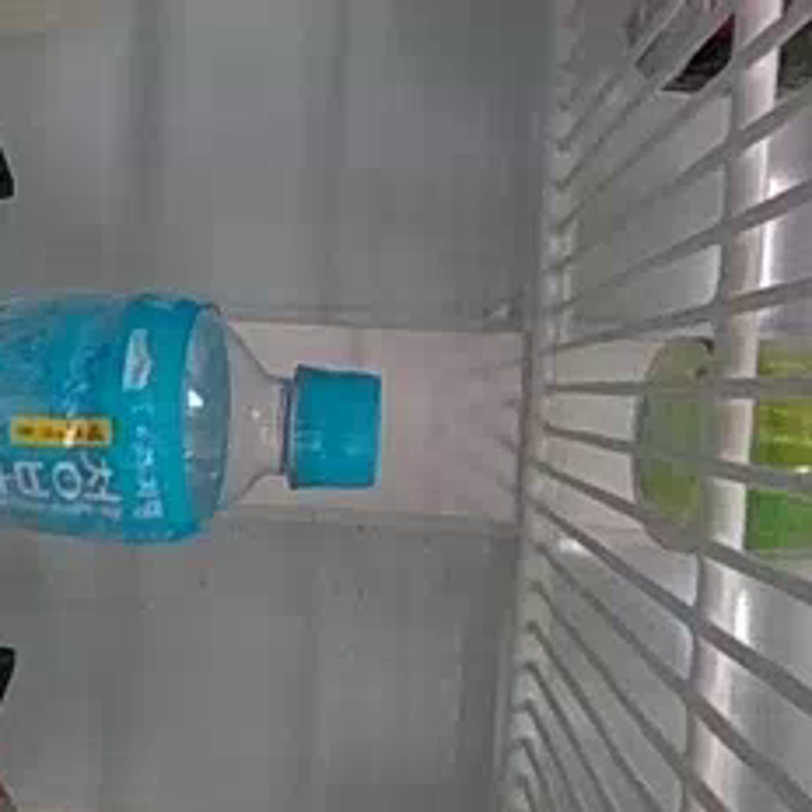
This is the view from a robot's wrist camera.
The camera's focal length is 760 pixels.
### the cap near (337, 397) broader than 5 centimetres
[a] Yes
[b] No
b

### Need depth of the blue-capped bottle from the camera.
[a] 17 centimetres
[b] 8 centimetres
a

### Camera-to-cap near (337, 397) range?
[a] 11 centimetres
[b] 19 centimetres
b

